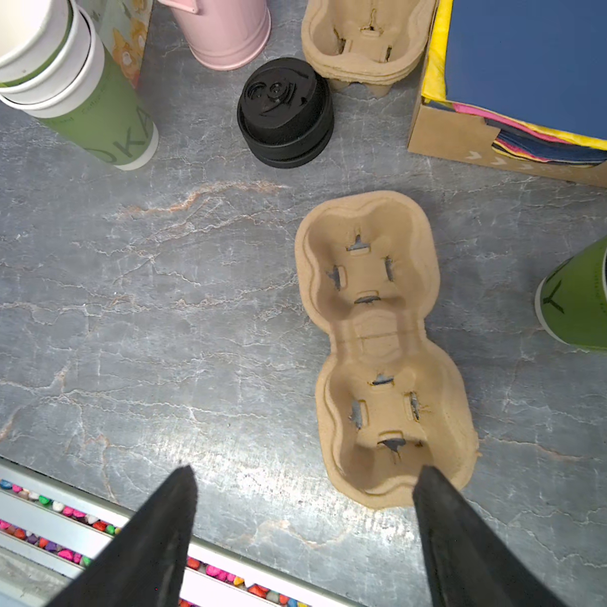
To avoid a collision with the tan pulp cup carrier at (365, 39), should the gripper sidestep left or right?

Left.

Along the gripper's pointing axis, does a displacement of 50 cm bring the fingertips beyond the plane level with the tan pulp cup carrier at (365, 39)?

Yes.

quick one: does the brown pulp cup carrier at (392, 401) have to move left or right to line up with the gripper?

Left.

